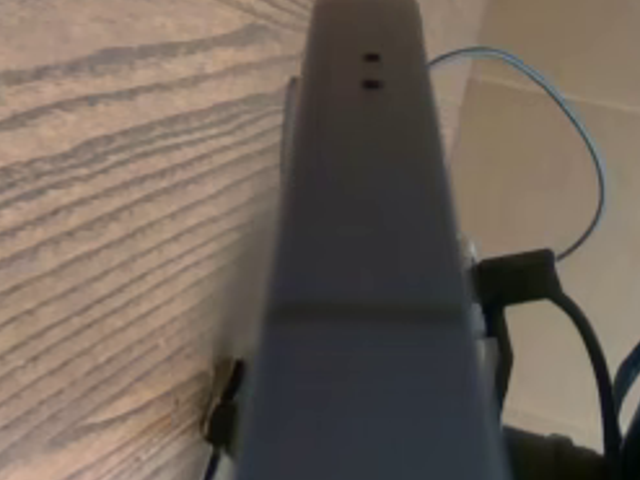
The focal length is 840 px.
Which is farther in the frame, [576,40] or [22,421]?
[576,40]

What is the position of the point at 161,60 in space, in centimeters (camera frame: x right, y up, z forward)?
(-4.2, 4.7, 22.2)

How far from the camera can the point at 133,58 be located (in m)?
0.208

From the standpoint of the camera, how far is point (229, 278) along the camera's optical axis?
32.3 centimetres

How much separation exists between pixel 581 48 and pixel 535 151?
130mm

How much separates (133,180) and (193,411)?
12.5cm

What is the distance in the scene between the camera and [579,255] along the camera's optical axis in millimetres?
1012

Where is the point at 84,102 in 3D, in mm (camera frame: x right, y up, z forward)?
(-54, 31, 191)

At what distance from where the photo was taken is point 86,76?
0.188 metres

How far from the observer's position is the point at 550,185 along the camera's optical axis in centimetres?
101.1

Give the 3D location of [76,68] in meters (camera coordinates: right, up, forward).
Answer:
(-0.054, 0.038, 0.184)

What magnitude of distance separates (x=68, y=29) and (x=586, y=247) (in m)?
0.911

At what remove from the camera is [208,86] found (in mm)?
258

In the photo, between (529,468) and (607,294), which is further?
(607,294)

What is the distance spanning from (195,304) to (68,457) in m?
0.081

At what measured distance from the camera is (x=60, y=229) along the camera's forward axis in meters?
0.194

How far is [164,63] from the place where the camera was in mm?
224

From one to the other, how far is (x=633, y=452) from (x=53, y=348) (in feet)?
0.704

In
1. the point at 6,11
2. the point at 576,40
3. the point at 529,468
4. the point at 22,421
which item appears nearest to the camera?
the point at 6,11

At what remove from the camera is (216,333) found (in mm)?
325

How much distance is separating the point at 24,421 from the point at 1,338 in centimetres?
2.9

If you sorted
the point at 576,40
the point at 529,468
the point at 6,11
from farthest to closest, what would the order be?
the point at 576,40
the point at 529,468
the point at 6,11
